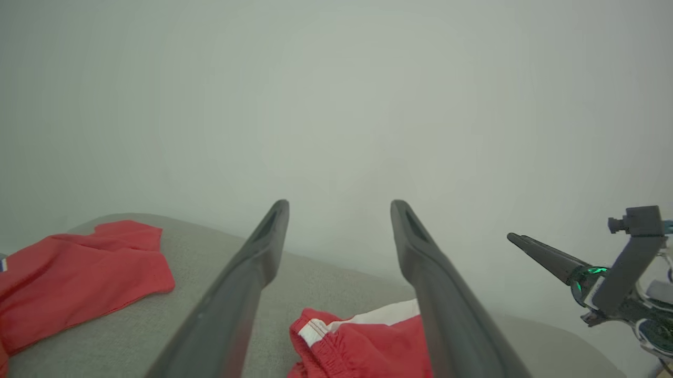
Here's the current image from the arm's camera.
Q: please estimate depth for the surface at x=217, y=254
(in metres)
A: Around 0.371m.
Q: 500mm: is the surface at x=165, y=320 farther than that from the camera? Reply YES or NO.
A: NO.
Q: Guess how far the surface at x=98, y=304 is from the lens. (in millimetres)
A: Around 223mm.
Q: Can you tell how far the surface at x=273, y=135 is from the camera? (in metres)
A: Around 0.509m.
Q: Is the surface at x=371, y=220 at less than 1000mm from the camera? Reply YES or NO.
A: YES.
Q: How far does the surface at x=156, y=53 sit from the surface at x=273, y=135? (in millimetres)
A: Around 252mm.
